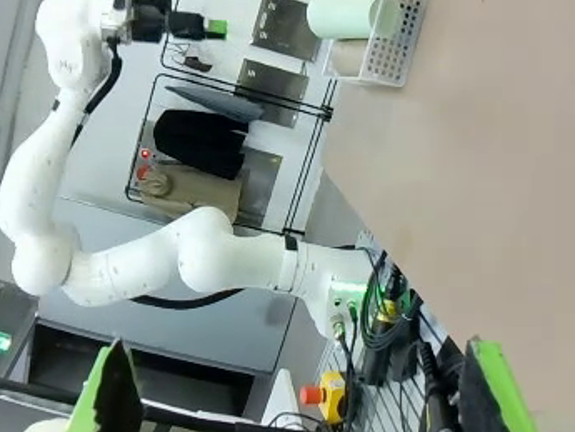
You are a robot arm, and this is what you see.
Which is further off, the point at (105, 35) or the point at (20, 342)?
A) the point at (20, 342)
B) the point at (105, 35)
A)
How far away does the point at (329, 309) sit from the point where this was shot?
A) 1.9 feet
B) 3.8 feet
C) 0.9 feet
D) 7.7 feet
B)
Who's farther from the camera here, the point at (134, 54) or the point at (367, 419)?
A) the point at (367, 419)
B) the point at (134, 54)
B)
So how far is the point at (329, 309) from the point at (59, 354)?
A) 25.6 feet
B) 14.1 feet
B)
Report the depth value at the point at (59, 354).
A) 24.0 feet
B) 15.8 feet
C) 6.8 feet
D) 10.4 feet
B)
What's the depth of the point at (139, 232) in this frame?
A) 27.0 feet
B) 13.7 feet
B)
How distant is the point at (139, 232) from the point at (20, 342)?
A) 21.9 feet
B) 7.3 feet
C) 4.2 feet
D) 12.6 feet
C)
